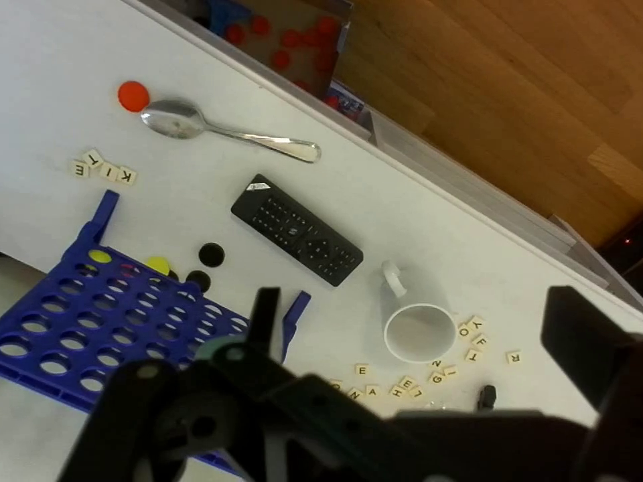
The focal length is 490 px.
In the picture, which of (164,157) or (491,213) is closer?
(164,157)

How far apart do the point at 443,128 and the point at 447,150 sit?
0.185ft

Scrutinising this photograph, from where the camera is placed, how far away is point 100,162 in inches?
22.48

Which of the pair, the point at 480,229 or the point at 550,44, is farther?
the point at 550,44

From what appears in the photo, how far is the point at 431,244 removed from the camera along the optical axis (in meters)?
0.60

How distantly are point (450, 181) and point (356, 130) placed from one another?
49.0 cm

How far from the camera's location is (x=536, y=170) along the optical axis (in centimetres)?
121.5

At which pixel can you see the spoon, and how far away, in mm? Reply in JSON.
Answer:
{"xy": [189, 121], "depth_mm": 527}

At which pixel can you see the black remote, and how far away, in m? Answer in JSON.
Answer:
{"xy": [298, 229], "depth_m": 0.574}

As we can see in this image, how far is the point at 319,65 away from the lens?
901 millimetres

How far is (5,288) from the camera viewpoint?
0.64m

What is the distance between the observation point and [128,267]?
0.57m

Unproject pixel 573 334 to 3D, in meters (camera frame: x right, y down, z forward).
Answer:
(0.073, 0.027, 0.142)

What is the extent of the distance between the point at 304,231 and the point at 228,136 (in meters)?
0.14

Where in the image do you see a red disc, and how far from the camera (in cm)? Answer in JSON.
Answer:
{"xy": [132, 96], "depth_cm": 53.5}

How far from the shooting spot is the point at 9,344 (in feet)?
1.35

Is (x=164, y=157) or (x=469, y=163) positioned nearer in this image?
(x=164, y=157)

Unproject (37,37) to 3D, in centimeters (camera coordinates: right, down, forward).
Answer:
(-29.4, -21.1, 51.3)

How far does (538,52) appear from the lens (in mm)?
1088

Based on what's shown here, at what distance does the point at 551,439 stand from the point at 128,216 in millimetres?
588
